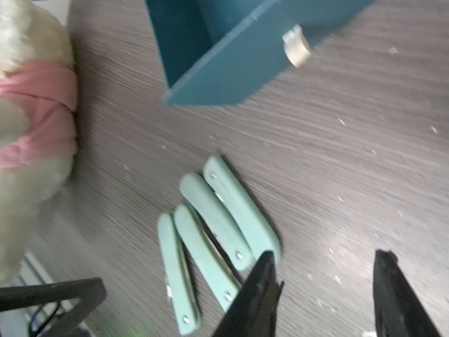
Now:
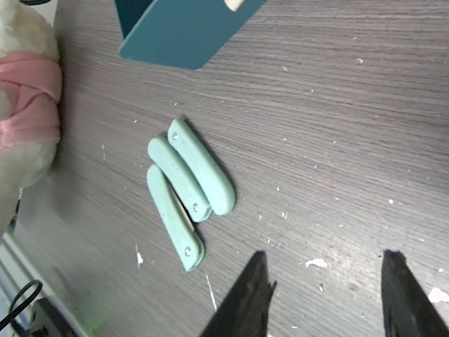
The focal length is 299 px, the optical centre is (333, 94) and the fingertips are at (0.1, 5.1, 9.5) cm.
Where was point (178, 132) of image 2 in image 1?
[216, 171]
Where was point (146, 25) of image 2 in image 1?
[198, 79]
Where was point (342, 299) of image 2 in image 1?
out of view
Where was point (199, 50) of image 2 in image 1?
[245, 91]
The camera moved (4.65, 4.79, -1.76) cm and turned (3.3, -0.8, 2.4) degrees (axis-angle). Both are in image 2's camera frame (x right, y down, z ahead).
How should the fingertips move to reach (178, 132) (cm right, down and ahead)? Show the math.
In image 1: (216, 171)
Lens distortion: small
With the camera's turn undone = (216, 171) rotated by (-3.3, 0.8, -2.4) degrees = (223, 194)
Shift in y = 194 - 132 = 62 px
Pixels from centre = 194 - 94 = 100 px
Depth = (focal length × move down - pixels from centre × move ahead) / shift = (299 × 4.79 - 100 × (-1.76)) / 62 = (1432.21 - (-176)) / 62 = 1608.21 / 62 = 25.9 cm
Right of the camera ≈ -13.4 cm
Down from the camera ≈ 3.1 cm
From the fingertips = (right, down, depth) - fingertips = (-13.4, 3.1, 25.9) - (0.1, 5.1, 9.5) = (-13.5, -2.0, 16.4) cm
If I closed now, would that point be between the fingertips? no
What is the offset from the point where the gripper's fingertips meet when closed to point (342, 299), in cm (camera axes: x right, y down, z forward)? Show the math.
In image 1: out of view, so can't triangulate
Depth by eye ≈ 18.5 cm
Right of the camera ≈ 0.6 cm
Down from the camera ≈ 11.8 cm
From the fingertips = (right, down, depth) - fingertips = (0.6, 11.8, 18.5) - (0.1, 5.1, 9.5) = (0.5, 6.7, 9.0) cm
If I closed now, would that point be between the fingertips? no
